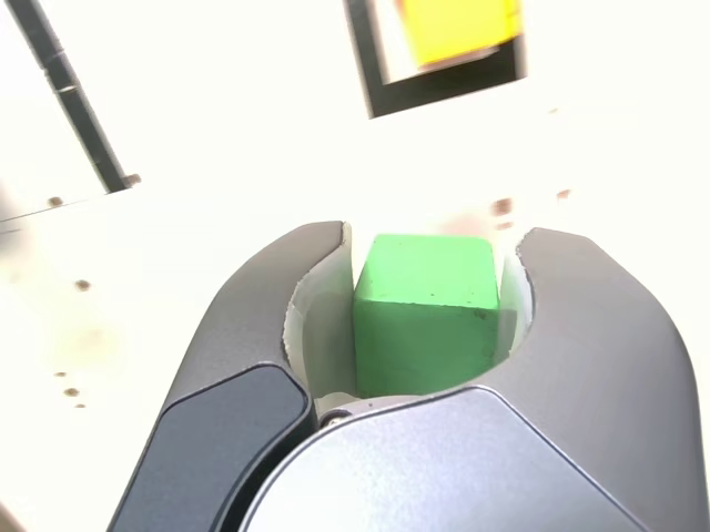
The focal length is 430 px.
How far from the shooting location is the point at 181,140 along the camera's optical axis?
0.930 ft

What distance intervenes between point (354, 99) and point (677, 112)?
0.199m

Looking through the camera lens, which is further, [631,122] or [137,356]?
[137,356]

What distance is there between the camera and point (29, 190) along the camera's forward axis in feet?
0.994

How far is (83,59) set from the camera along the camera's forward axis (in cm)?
26.4

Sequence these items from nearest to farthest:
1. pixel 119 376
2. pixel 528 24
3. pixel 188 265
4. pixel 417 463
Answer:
1. pixel 417 463
2. pixel 528 24
3. pixel 188 265
4. pixel 119 376

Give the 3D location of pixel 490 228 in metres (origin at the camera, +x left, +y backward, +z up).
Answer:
(-0.097, -0.301, 0.026)

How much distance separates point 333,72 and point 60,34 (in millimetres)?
166

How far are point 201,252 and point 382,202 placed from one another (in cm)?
13.7

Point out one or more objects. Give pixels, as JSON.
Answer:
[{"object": "green cube", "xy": [424, 311]}, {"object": "yellow cube", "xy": [460, 30]}]

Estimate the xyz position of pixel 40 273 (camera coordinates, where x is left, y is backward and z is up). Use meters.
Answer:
(0.241, -0.332, -0.005)

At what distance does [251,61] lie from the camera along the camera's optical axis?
10.28 inches

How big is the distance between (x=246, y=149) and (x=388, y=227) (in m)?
0.109

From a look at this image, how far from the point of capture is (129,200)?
0.303m

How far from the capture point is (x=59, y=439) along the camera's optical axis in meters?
0.412

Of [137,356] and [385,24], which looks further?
[137,356]

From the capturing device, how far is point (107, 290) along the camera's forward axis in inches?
13.26

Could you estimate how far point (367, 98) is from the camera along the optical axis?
0.268 metres
